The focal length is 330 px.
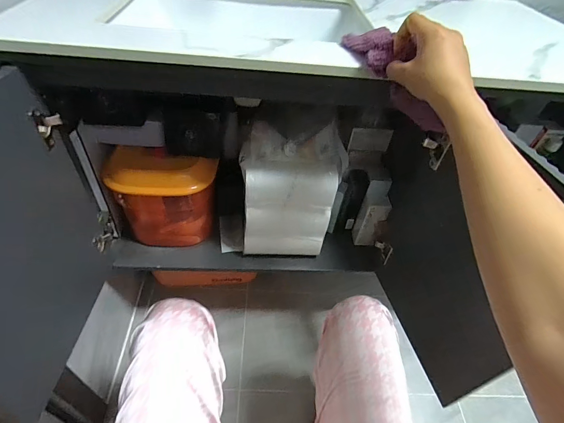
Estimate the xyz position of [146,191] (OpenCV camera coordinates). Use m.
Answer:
(-0.269, -0.041, 0.653)

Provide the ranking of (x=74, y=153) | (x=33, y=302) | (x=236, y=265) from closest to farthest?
1. (x=33, y=302)
2. (x=74, y=153)
3. (x=236, y=265)

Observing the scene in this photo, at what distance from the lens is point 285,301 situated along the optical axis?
1036 mm

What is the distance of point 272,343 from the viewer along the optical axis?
0.963 metres

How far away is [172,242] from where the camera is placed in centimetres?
74.4

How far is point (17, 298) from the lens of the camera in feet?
1.579

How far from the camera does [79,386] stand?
672mm

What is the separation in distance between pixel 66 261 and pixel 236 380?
54.4cm

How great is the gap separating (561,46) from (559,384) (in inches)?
27.20

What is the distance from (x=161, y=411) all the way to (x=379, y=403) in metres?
0.272

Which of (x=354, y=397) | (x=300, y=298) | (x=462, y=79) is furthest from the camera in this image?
(x=300, y=298)

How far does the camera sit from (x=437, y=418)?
33.45 inches

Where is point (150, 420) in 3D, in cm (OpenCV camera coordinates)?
(-15.4, 24.5, 38.4)

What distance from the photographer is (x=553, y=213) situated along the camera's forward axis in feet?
0.838

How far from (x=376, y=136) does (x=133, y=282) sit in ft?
2.622

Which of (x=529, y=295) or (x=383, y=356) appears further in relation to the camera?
(x=383, y=356)

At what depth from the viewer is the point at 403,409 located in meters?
0.431

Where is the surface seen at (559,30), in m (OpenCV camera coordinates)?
(0.528, -0.344, 0.625)

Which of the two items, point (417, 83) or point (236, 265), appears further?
point (236, 265)

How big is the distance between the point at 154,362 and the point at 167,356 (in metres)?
0.017

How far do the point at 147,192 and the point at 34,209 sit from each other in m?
0.199

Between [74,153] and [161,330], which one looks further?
[74,153]

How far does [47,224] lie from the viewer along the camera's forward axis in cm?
50.8
